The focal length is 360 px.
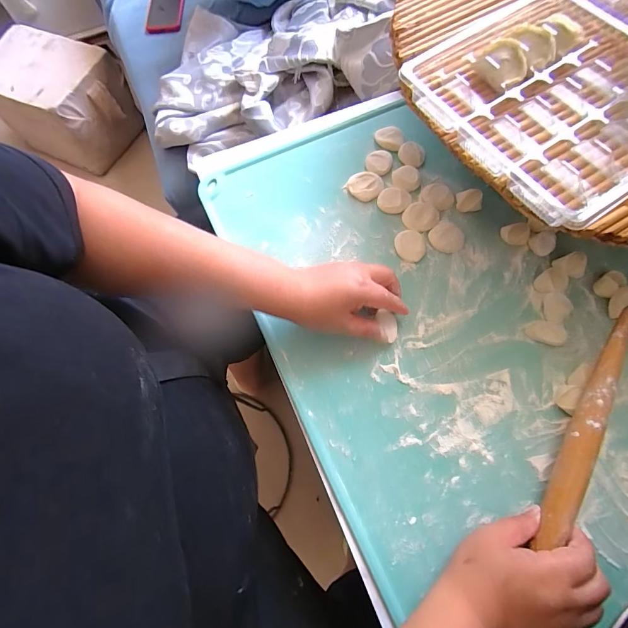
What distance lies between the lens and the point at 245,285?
0.33m

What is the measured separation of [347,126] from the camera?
1.642ft

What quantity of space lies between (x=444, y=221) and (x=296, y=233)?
0.584 ft

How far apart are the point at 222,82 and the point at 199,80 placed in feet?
0.16

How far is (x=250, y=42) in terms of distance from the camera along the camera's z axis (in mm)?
696

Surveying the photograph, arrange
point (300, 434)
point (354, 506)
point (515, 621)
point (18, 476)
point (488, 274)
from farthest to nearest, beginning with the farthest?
point (300, 434), point (488, 274), point (354, 506), point (515, 621), point (18, 476)

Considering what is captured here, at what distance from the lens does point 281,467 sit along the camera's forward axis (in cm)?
88.2

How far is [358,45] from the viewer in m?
0.54

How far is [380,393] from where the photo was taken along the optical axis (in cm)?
37.2

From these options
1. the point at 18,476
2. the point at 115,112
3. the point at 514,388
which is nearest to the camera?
the point at 18,476

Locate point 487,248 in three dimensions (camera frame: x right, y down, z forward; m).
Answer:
(0.204, -0.077, 0.424)

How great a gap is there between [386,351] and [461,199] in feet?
0.70

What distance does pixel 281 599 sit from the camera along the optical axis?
1.209 feet

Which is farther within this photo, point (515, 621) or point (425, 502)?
point (425, 502)

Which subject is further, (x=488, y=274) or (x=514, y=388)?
(x=488, y=274)

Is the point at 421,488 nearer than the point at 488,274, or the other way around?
the point at 421,488

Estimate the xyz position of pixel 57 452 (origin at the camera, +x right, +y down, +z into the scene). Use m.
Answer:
(-0.114, 0.062, 0.161)

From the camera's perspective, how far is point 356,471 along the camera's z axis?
1.133 ft

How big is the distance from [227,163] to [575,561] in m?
0.54

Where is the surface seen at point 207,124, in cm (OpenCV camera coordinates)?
(-19.1, -33.9, 64.7)

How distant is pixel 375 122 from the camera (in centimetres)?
50.3

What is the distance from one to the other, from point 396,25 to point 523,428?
445mm

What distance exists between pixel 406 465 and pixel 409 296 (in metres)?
0.17
